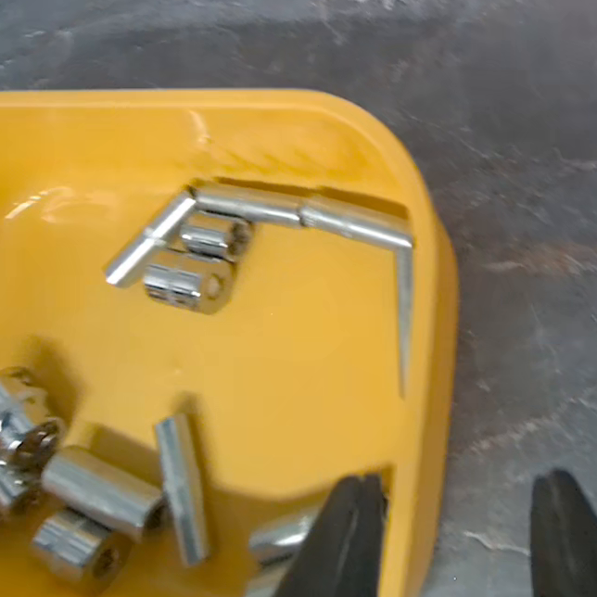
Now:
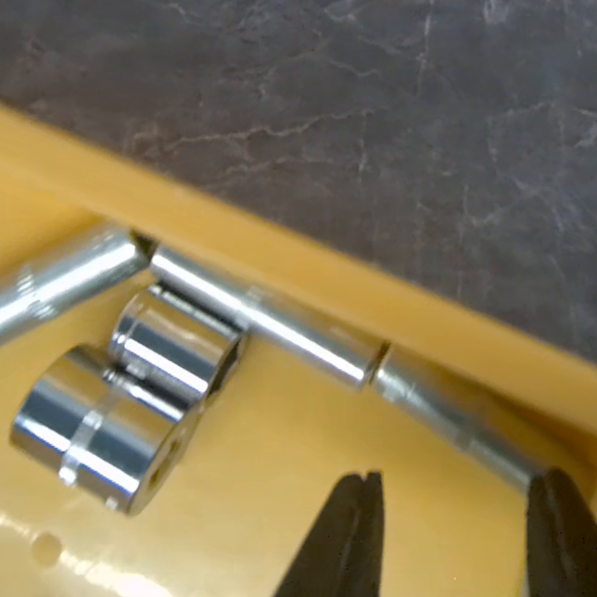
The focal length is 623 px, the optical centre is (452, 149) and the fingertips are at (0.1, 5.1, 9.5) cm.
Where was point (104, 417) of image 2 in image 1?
[181, 269]
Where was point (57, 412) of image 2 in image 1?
[160, 273]
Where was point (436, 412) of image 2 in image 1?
[330, 218]
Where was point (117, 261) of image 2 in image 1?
[185, 208]
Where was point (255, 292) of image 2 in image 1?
[243, 192]
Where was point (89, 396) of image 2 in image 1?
[174, 263]
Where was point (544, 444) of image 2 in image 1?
[381, 215]
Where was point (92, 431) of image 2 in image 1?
[175, 275]
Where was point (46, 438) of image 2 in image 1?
[157, 285]
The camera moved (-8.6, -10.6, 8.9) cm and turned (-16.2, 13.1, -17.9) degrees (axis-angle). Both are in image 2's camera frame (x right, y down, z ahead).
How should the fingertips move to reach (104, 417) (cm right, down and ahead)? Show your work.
In image 1: (181, 269)
Lens distortion: small
With the camera's turn undone = (181, 269) rotated by (16.2, -13.1, 17.9) degrees = (-11, -29)
Parallax in y = -29 - 417 = -446 px
Pixels from centre = -29 - 149 = -178 px
Depth = (focal length × move down - pixels from centre × move ahead) / parallax = (623 × (-10.6) - (-178) × 8.9) / (-446) = (-6603.8 - (-1584.2)) / (-446) = -5019.6 / (-446) = 11.3 cm
Right of the camera ≈ -6.3 cm
Down from the camera ≈ 4.5 cm
Offset = (right, down, depth) - fingertips = (-6.3, 4.5, 11.3) - (0.1, 5.1, 9.5) = (-6.4, -0.6, 1.8) cm
Would the fingertips close on that exact spot? no
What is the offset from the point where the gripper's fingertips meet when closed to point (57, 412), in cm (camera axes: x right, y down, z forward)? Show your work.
In image 1: (160, 273)
Lens distortion: small
With the camera's turn undone = (160, 273) rotated by (16.2, -13.1, 17.9) degrees = (-39, -33)
Parallax in y = -33 - 412 = -445 px
Pixels from centre = -33 - 149 = -182 px
Depth = (focal length × move down - pixels from centre × move ahead) / parallax = (623 × (-10.6) - (-182) × 8.9) / (-445) = (-6603.8 - (-1619.8)) / (-445) = -4984 / (-445) = 11.2 cm
Right of the camera ≈ -7.1 cm
Down from the camera ≈ 4.4 cm
Offset = (right, down, depth) - fingertips = (-7.1, 4.4, 11.2) - (0.1, 5.1, 9.5) = (-7.2, -0.7, 1.7) cm
Would the fingertips close on that exact spot? no
